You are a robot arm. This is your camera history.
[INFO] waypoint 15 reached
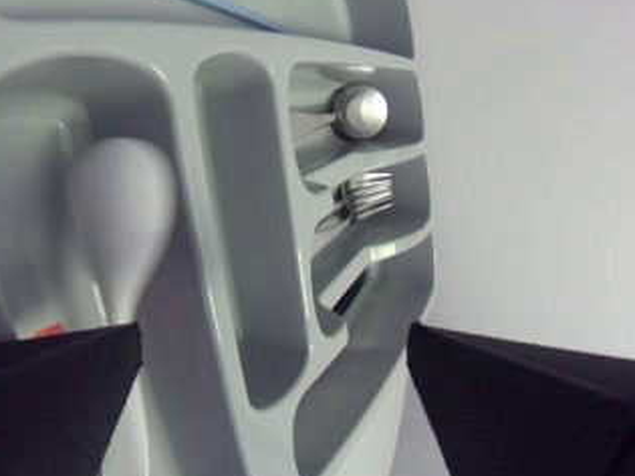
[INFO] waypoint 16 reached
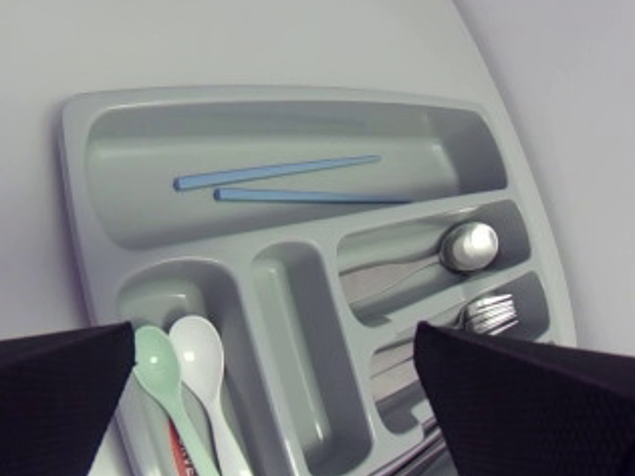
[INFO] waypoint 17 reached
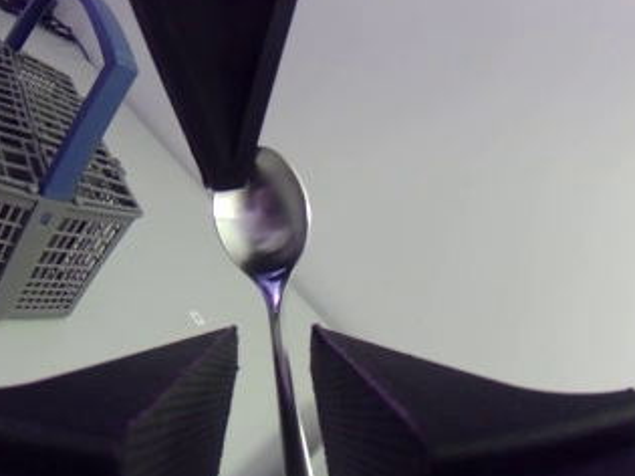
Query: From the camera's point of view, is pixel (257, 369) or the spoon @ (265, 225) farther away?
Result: Pixel (257, 369)
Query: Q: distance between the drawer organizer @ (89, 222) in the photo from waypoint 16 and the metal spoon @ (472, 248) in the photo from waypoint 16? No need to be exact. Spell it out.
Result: Thirty centimetres
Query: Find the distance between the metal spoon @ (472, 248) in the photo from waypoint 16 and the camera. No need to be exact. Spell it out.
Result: Thirty-eight centimetres
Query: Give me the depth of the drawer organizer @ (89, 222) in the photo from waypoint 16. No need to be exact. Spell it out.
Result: Eighteen centimetres
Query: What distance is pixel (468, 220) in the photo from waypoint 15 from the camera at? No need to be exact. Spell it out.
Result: Sixty-one centimetres
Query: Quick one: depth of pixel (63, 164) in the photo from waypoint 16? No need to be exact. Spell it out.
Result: Nineteen centimetres
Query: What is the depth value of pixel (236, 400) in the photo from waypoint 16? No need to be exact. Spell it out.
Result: Twenty-two centimetres
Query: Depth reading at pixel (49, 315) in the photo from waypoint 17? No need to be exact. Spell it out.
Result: Thirty-one centimetres
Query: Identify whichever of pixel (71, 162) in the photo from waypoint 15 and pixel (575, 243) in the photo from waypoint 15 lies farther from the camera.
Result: Pixel (575, 243) in the photo from waypoint 15
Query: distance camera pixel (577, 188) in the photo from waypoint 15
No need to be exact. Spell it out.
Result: Fifty-four centimetres
